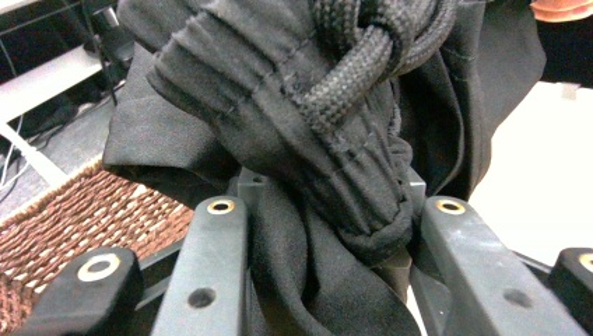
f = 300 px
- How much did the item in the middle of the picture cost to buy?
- I can't tell its price from this photo.
- Of point x=354, y=310 and point x=555, y=172, which lies nearer to the camera? Tell me briefly.
- Point x=354, y=310 is nearer the lens.
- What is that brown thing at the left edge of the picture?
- A woven wicker surface
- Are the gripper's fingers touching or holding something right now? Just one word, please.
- Yes
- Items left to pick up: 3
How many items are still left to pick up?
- 3 items
